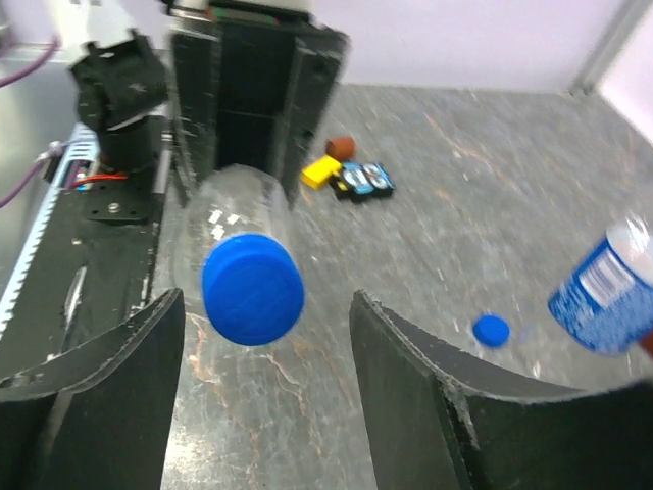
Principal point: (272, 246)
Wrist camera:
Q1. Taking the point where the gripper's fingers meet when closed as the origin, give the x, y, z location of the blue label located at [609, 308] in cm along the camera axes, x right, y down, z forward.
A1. (23.6, 2.7, 15.4)

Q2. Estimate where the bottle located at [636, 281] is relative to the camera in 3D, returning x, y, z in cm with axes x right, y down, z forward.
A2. (23.6, 2.3, 28.3)

